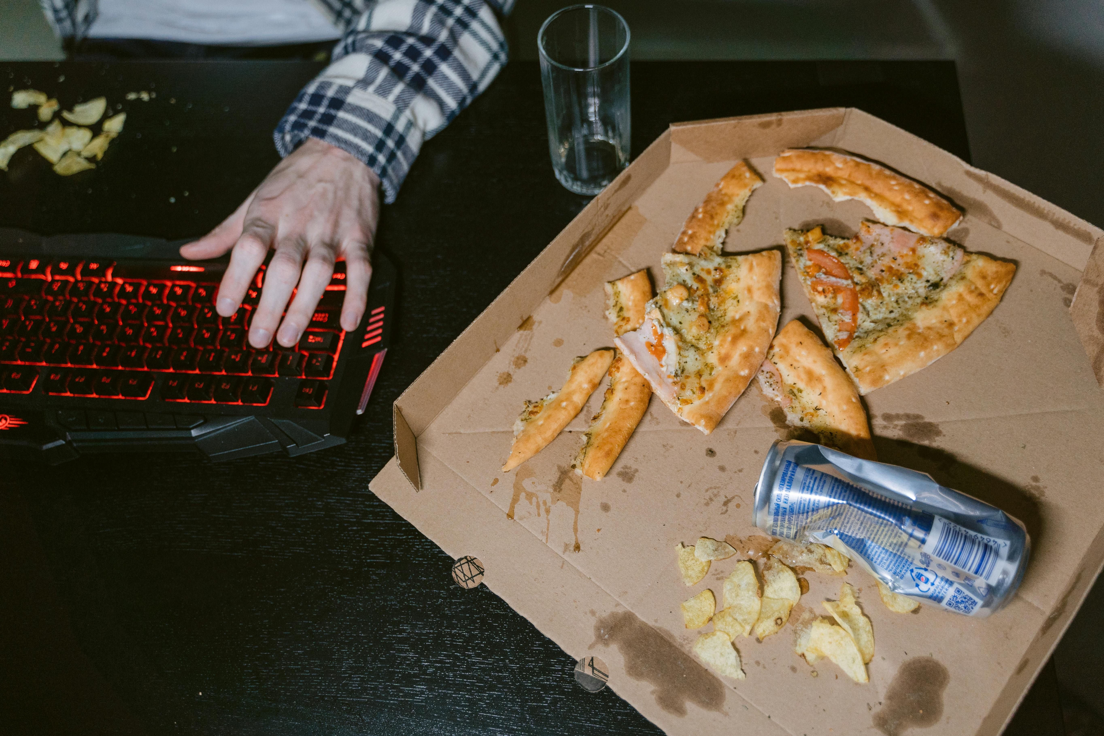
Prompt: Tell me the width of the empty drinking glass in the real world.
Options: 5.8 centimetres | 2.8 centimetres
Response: 5.8 centimetres

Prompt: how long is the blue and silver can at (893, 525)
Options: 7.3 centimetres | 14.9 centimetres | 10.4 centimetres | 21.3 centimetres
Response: 14.9 centimetres

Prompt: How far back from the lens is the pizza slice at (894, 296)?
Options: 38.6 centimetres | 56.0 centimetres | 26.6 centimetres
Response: 56.0 centimetres

